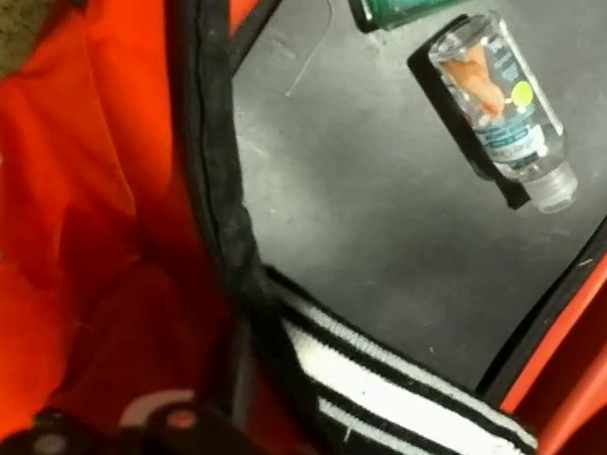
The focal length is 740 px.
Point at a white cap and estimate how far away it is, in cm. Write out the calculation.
Position in the image: (551, 190)
Edges: (532, 201), (575, 178)
Size in the image = √((575 - 532)² + (201 - 178)²) = 49 px
Real size ≈ 2.2 cm
Distance = focal length × real size / size in the image = 740 × 2.2 / 49 = 33.2 cm
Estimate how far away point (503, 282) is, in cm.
38.9
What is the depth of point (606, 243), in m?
0.395
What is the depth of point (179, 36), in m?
0.229
